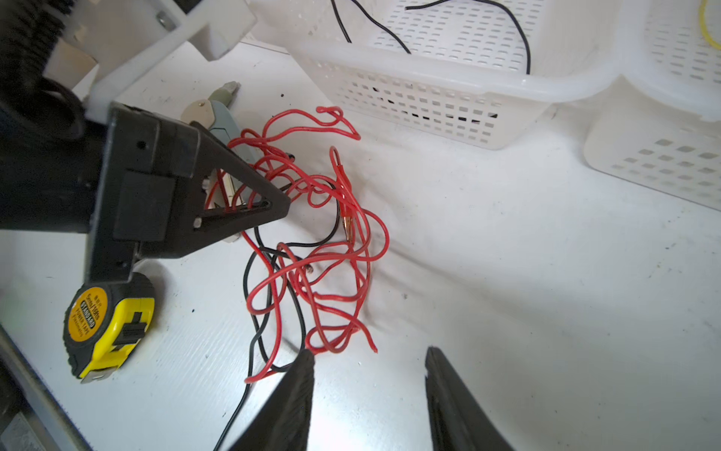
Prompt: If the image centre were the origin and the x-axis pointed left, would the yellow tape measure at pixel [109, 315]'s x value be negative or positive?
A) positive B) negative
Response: A)

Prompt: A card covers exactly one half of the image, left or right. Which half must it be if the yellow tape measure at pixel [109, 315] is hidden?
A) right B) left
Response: B)

